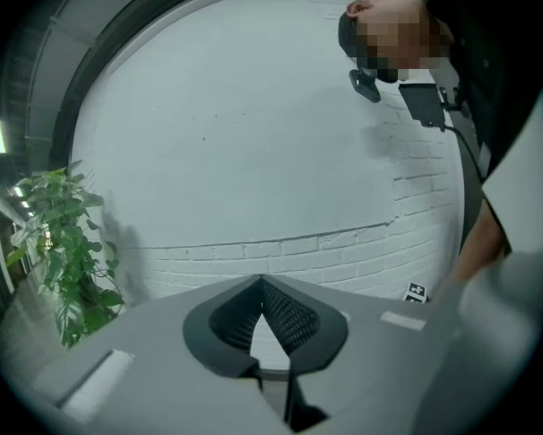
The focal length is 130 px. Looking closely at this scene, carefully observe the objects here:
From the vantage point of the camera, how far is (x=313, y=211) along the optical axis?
38.6 cm

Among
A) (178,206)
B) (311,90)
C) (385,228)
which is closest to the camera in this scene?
(311,90)

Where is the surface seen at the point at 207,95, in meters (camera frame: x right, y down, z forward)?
(-0.223, -0.429, 0.345)

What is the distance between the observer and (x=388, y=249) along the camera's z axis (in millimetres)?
380

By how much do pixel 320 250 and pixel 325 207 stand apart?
0.135 metres

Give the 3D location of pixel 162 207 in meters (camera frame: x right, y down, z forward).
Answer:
(-0.425, -0.036, 0.441)

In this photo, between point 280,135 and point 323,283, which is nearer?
point 280,135

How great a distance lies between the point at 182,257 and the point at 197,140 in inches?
17.50

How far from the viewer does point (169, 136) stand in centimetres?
38.7

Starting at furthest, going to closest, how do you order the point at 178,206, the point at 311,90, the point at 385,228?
1. the point at 178,206
2. the point at 385,228
3. the point at 311,90

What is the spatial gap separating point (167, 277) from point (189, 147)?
22.58 inches

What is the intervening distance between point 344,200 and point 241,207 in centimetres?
31.0

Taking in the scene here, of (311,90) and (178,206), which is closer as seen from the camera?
(311,90)

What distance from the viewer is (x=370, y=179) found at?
0.351 meters

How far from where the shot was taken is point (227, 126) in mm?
363

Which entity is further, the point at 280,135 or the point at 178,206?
the point at 178,206

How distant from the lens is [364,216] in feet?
1.222

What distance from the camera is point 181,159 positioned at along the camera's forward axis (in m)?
0.398

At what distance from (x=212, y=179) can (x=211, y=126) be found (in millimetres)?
183

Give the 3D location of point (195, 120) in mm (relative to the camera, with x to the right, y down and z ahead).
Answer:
(-262, -336, 367)

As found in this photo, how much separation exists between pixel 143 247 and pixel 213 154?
0.560 m

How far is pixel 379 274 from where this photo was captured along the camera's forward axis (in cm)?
39.6

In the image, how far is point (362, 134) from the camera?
327 millimetres
